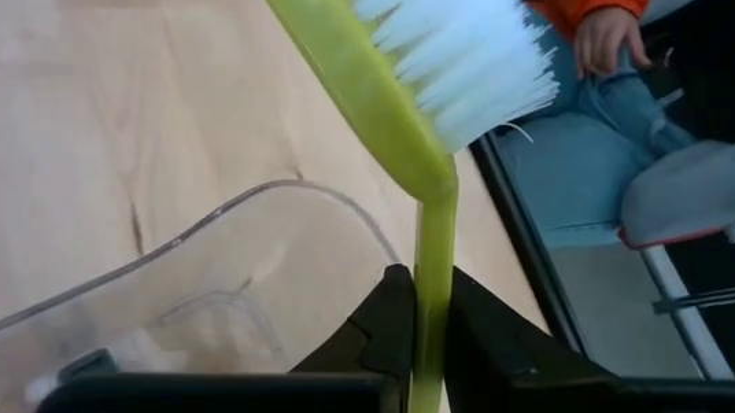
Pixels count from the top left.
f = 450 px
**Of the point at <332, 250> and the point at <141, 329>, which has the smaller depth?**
The point at <141, 329>.

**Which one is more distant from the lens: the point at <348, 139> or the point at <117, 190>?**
The point at <348, 139>.

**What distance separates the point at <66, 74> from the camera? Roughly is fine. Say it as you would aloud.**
Eight inches.

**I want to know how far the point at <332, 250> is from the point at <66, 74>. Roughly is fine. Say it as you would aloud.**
Six inches.

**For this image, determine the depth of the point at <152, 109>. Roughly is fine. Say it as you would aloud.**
Nine inches.

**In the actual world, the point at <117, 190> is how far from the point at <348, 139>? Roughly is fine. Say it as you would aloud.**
Five inches.

